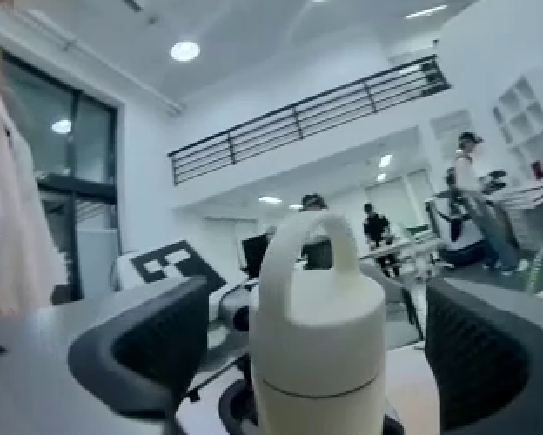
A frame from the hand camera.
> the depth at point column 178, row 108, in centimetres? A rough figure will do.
Somewhere near 608 centimetres.
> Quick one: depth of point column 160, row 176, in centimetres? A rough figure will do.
I'd estimate 580 centimetres.
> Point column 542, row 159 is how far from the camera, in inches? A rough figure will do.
Depth: 77 inches.
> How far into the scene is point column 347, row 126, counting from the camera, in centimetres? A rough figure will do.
Depth: 438 centimetres.
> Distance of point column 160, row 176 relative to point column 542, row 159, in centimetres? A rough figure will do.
670 centimetres
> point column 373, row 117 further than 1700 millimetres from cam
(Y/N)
Y
